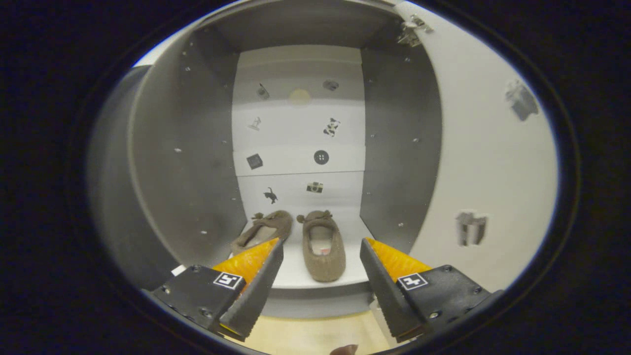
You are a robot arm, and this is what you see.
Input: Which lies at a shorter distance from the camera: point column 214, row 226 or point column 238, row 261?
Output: point column 238, row 261
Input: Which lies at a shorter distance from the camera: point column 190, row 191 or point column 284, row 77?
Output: point column 190, row 191
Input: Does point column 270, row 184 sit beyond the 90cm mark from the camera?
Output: no
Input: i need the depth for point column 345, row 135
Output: The depth is 38.9cm.
